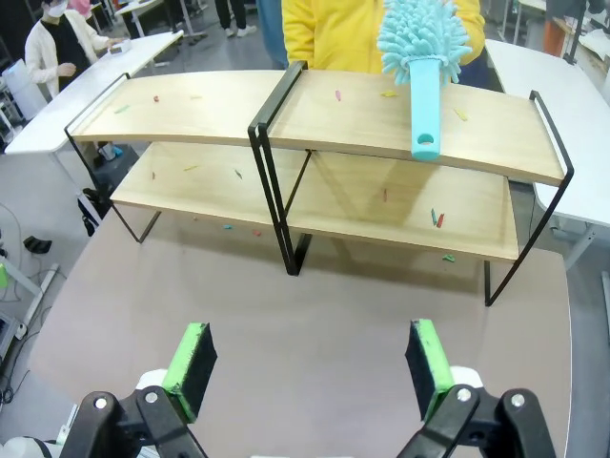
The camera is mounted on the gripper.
(1) Along the viewing direction, how far away is the littered shelves @ (x=190, y=107)? Measure in cm. Format: JSON
Solution: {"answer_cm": 50.6}
(2) I want to know how far the turquoise duster @ (x=423, y=68) is from the camera. Measure in cm. Format: JSON
Solution: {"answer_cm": 31.0}
(3) Which is at less depth: the point at (x=24, y=234) or the point at (x=50, y=133)? Format: JSON
Solution: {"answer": "point at (x=50, y=133)"}
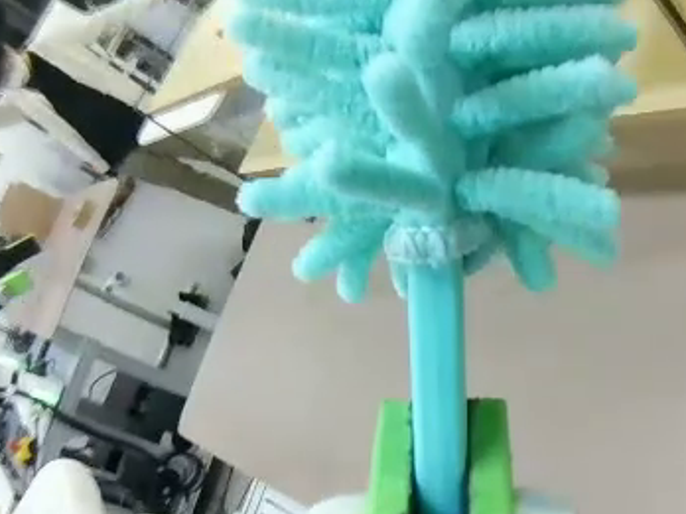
(4) Along the viewing direction, how far away is the teal fluffy duster @ (x=432, y=24)? Measure in cm. Format: JSON
Solution: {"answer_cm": 9.8}
(5) I want to know how far the point at (x=66, y=243) is from the camera. Measure in cm. Format: JSON
Solution: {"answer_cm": 250.8}
(6) Which is at less depth: the point at (x=454, y=56) or the point at (x=683, y=8)? Format: JSON
Solution: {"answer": "point at (x=454, y=56)"}
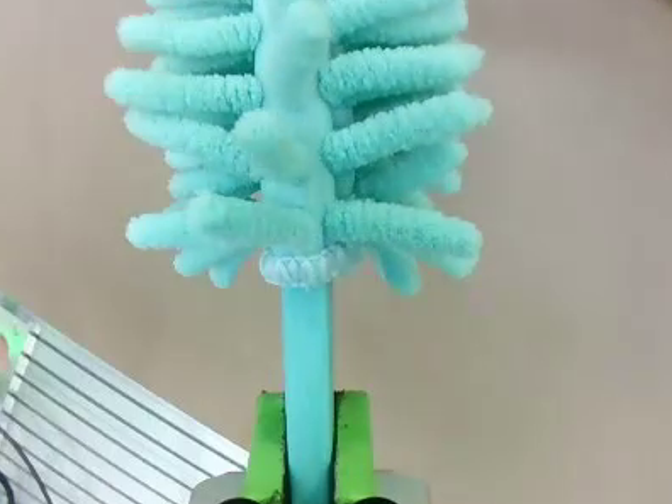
(7) Along the viewing direction, how far away is the shared duster @ (x=302, y=58)? Measure in cm. Format: JSON
Solution: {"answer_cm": 9.4}
(8) I want to know how far the point at (x=219, y=150) is from the camera. Measure in cm. Format: JSON
Solution: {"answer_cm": 10.1}
(9) Which is at less depth: the point at (x=484, y=14) or the point at (x=141, y=111)? Format: JSON
Solution: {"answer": "point at (x=141, y=111)"}
